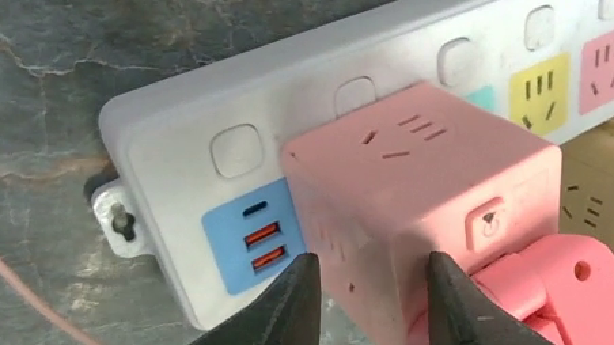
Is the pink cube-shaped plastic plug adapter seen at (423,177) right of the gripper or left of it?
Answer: right
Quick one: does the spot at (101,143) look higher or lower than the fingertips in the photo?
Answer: higher
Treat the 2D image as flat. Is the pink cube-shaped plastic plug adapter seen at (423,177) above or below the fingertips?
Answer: above
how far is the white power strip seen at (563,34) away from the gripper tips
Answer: 5.4 inches
